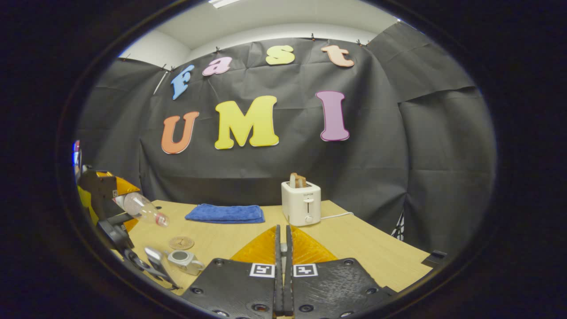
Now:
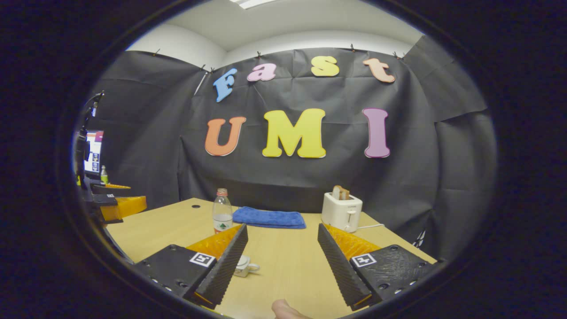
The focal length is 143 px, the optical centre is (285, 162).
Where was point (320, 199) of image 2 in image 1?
[279, 189]
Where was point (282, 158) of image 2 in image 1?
[235, 150]
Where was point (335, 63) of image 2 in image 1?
[291, 51]
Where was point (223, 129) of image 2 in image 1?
[177, 126]
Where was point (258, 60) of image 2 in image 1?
[216, 55]
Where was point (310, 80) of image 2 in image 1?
[264, 69]
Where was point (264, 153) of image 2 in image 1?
[216, 146]
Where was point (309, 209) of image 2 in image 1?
[269, 202]
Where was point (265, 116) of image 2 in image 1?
[216, 108]
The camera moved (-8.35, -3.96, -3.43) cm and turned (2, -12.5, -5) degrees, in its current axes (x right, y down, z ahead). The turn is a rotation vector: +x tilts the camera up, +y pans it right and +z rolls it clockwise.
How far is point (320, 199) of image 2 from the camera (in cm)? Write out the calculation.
Match in image 1: (279, 189)
Lens distortion: too large to triangulate
Estimated depth ≈ 73.3 cm
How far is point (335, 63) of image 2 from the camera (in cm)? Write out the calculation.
Match in image 1: (291, 51)
Lens distortion: too large to triangulate
Estimated depth ≈ 76.4 cm
